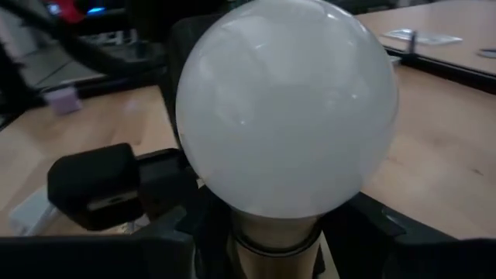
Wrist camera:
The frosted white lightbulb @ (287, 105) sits 58 mm from the gripper's fingertips.
